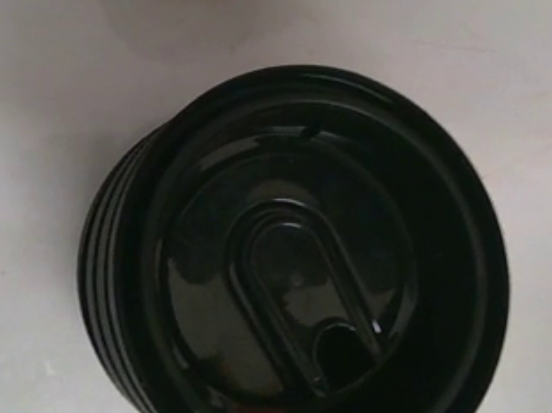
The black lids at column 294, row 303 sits sixteen centimetres from the camera.
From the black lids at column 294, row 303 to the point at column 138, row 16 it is ten centimetres.
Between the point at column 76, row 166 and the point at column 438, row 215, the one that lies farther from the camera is the point at column 76, row 166.
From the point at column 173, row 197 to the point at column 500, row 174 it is fourteen centimetres.
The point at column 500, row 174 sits twenty-four centimetres from the camera.
